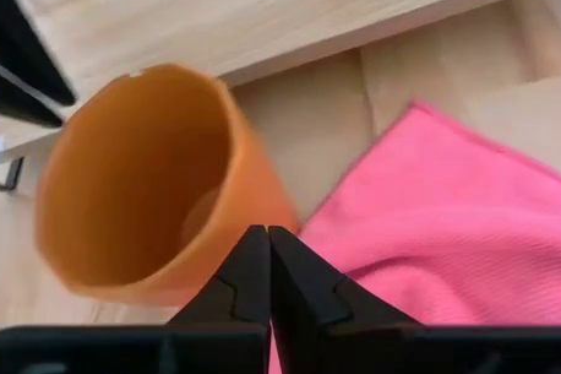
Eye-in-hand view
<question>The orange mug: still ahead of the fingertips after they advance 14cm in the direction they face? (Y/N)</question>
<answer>N</answer>
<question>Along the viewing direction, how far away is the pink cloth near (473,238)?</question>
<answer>Roughly 14.9cm.</answer>
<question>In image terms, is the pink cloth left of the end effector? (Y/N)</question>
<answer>N</answer>
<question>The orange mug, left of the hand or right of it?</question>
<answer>I'd say left.</answer>
